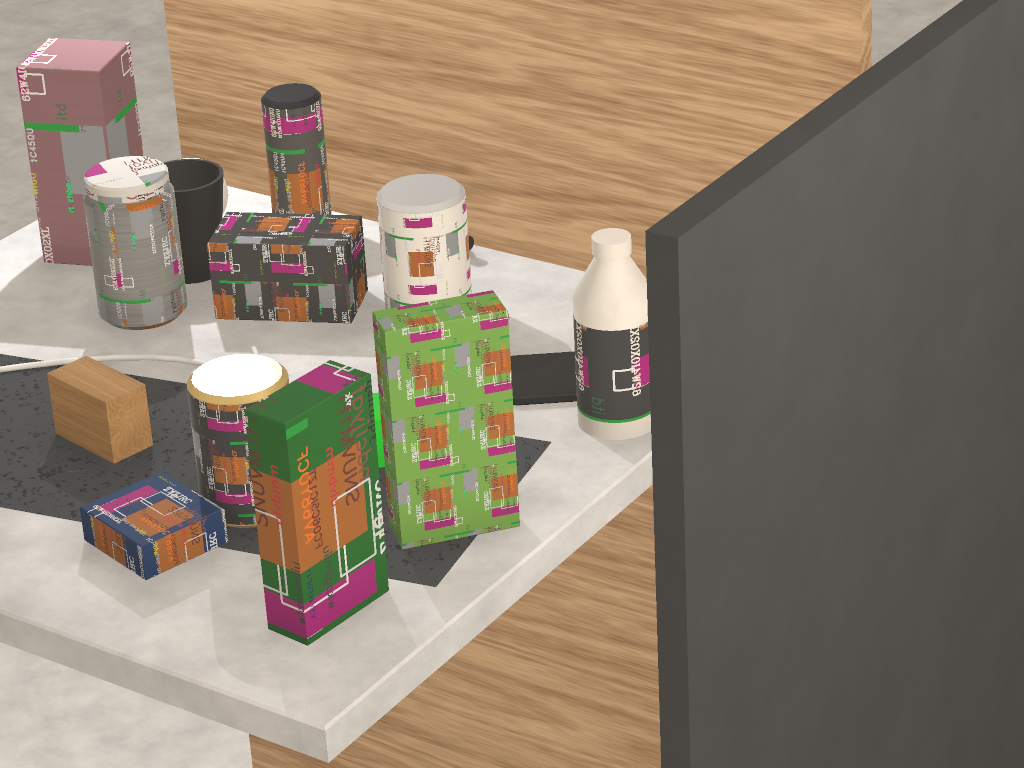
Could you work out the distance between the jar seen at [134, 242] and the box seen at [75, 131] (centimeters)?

16 cm

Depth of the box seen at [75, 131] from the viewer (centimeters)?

235 cm

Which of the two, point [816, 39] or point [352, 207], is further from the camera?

point [352, 207]

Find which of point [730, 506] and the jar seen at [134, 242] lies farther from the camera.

the jar seen at [134, 242]

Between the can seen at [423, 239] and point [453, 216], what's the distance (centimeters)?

3 cm

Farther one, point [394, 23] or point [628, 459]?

point [394, 23]

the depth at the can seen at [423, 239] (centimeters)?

224 cm

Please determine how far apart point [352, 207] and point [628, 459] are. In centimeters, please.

62 cm

